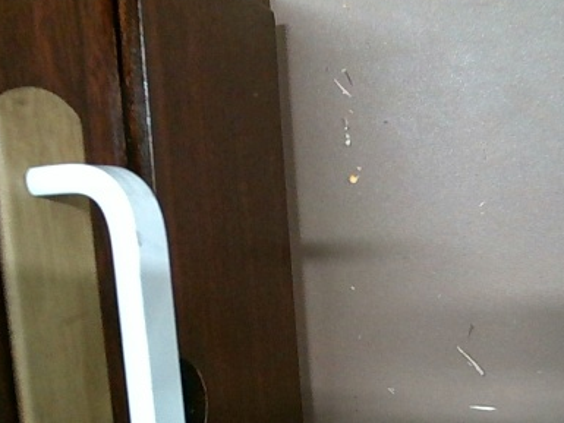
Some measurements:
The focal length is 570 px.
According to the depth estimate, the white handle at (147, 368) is 13.6 cm from the camera.
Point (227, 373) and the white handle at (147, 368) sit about 8.9 cm from each other.
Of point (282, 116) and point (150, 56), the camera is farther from point (282, 116).
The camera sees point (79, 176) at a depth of 14.2 cm.
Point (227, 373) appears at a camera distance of 22.1 cm.
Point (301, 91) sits 28.3 cm from the camera.
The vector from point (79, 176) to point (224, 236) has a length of 8.9 cm.
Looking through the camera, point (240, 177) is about 23.9 cm away.
